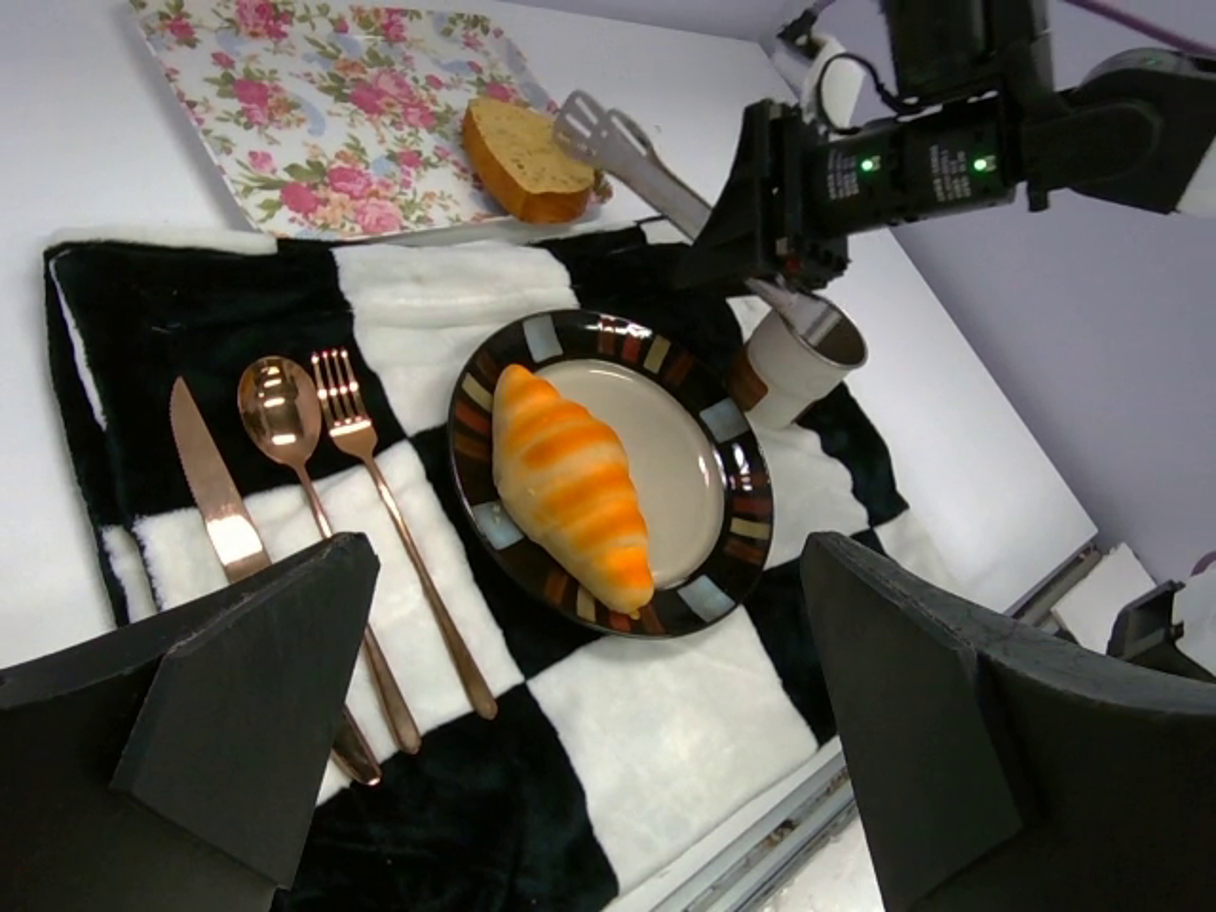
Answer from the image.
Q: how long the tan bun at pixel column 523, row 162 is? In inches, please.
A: 4.7 inches
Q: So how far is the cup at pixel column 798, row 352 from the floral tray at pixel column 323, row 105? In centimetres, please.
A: 37.0 centimetres
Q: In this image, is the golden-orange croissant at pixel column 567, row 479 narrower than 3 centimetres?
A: No
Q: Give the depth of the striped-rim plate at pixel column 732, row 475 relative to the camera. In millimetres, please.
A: 502 millimetres
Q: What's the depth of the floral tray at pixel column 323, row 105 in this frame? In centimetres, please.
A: 51.2 centimetres
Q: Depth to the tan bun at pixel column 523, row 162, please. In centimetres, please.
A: 53.8 centimetres
